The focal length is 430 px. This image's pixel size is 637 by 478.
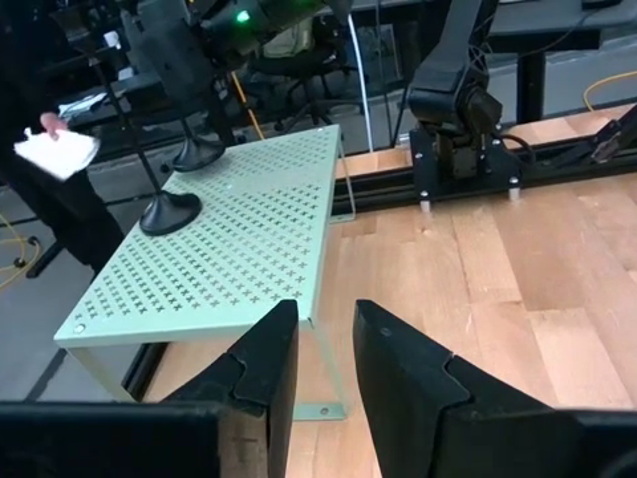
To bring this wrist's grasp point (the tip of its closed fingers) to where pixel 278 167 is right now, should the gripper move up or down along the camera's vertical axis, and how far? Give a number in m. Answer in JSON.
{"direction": "up", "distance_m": 0.099}

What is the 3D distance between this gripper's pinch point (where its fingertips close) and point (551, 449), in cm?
7.3

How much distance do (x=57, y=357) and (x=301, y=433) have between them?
1.877 m

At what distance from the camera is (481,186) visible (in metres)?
0.550

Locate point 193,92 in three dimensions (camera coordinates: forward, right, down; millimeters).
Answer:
(363, -109, -126)

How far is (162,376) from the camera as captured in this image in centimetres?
44.8

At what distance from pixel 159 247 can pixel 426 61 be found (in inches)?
13.98

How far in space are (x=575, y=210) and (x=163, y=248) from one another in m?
0.449

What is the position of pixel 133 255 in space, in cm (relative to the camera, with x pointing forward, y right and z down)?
(40.1, -17.9, 1.6)

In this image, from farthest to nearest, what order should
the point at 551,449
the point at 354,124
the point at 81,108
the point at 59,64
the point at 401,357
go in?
1. the point at 59,64
2. the point at 354,124
3. the point at 81,108
4. the point at 401,357
5. the point at 551,449

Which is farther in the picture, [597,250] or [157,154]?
[157,154]

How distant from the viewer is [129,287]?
1.179 ft

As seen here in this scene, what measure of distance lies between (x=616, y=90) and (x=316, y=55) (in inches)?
67.49

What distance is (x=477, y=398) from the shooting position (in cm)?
6.1

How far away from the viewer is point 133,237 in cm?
43.0

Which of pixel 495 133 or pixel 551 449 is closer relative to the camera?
pixel 551 449

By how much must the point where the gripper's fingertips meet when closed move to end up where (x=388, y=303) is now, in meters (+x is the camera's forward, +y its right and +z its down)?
(0.350, 0.071, 0.048)

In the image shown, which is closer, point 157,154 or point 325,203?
point 325,203

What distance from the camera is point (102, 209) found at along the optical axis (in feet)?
6.078

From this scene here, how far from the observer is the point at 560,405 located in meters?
0.335

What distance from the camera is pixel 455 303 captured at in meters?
0.439

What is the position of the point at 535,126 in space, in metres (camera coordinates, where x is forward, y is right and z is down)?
(0.660, 0.319, -0.166)

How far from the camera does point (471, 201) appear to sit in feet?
1.851

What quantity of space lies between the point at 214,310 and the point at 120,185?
3296 mm

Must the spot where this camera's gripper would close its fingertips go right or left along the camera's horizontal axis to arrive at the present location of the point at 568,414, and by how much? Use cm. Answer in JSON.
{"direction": "right", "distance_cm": 2.0}

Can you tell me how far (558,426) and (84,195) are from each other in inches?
78.24

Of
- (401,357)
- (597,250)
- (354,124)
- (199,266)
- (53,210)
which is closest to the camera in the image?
(401,357)
